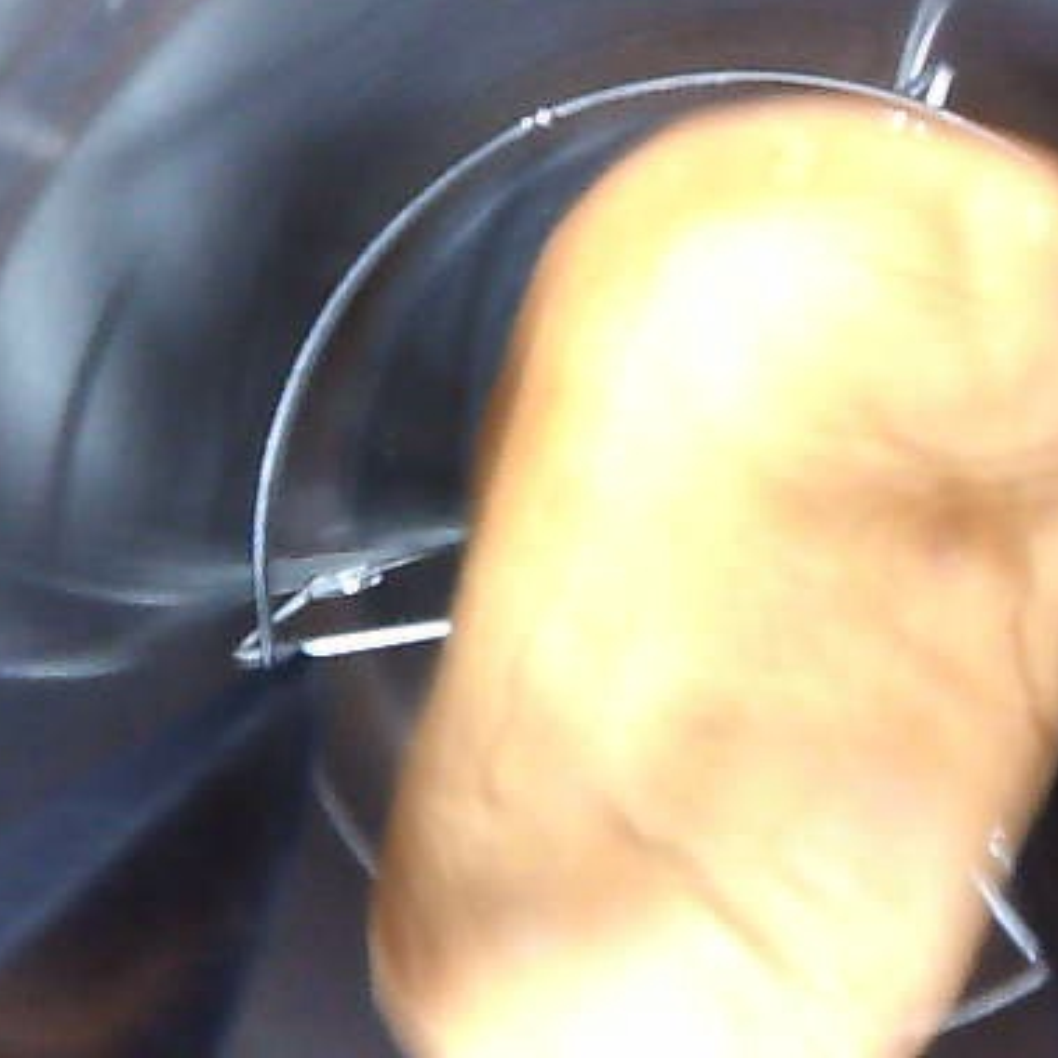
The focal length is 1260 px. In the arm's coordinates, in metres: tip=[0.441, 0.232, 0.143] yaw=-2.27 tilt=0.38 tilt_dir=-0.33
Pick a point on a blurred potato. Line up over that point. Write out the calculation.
Blurred potato: at (763, 582)
Going straight down, the gripper lands at: (657, 686)
Offset right in the picture ≈ 0.011 m
Offset up in the picture ≈ 0.016 m
Picture right, in the arm's axes = (cos(yaw), sin(yaw)) = (cos(-2.27), sin(-2.27)) = (-0.644, -0.765)
Picture up, in the arm's axes = (-sin(yaw), cos(yaw)) = (0.765, -0.644)
Move = offset right × picture right + offset up × picture up = 0.011 × (-0.644, -0.765) + 0.016 × (0.765, -0.644) = (0.005, -0.019) m
Goal = tip + move = (0.441, 0.232) + (0.005, -0.019) = (0.446, 0.213) m
Length of the move = √(0.005² + (-0.019)²) = 0.01965 m
Lined up before the move (within 0.02 m)? 0.01965 < 0.02, so yes
